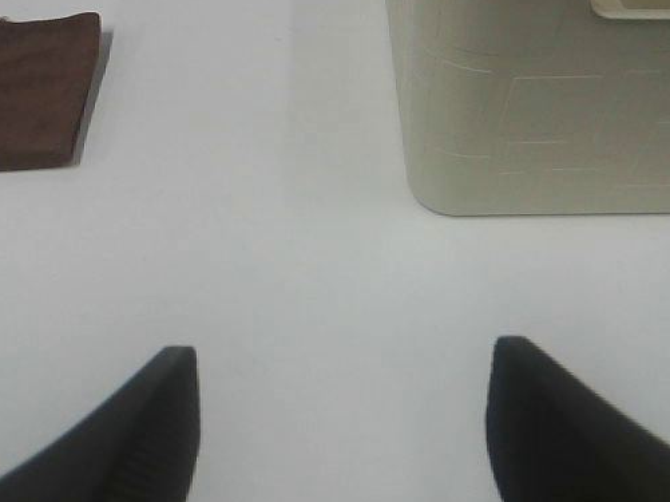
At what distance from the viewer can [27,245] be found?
0.437 m

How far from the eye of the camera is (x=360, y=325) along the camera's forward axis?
1.330 feet

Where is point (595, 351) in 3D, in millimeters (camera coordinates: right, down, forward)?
(153, 58, 397)

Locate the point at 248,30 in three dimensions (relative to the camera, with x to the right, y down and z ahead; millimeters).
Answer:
(-76, -194, 580)

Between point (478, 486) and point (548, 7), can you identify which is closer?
point (548, 7)

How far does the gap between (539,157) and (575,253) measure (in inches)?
3.13

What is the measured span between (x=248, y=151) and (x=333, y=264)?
0.390ft

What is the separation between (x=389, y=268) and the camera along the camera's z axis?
1.413 ft

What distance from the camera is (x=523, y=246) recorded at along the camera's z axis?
44.1 centimetres

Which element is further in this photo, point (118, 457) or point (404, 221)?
point (404, 221)

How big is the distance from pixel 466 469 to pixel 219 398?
0.137 metres

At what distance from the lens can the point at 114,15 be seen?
58.8cm

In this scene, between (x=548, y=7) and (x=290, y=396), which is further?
(x=290, y=396)

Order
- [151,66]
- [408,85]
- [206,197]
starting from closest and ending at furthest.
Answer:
[408,85] → [206,197] → [151,66]

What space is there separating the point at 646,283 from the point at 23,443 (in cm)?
37.5

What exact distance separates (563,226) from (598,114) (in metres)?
0.104

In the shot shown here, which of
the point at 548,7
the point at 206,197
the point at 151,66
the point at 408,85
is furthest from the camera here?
the point at 151,66

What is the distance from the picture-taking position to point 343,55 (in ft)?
1.840

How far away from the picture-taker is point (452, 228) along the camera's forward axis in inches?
17.75

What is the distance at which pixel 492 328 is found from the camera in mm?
406

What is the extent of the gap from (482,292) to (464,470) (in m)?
0.112

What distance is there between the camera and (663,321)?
409 millimetres

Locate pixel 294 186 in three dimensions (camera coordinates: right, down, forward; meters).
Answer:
(-0.028, -0.046, 0.471)
